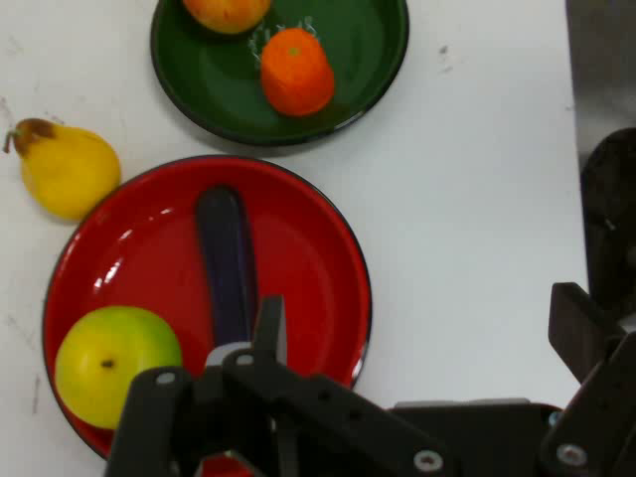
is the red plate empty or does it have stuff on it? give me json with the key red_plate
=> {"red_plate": "has stuff on it"}
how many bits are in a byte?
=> eight bits
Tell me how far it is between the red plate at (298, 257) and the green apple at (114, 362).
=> approx 15.3 cm
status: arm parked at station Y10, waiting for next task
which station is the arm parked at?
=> the arm is parked at station Y10.
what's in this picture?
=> a robot gripper is over a white table with some fruit and a long dark item, most of it sitting on two colored plates.
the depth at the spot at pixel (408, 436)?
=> Somewhere near 10.0 cm.
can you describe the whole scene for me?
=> a black gripper reaches in over a white tabletop that holds a red plate and a green plate. the red one has a yellow-green apple and a long dark purple item on it, and the green one has two orange-colored fruits. a yellow pear lies on the table beside the plates.
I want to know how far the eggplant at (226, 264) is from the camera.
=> The camera is 44.4 cm from the eggplant at (226, 264).
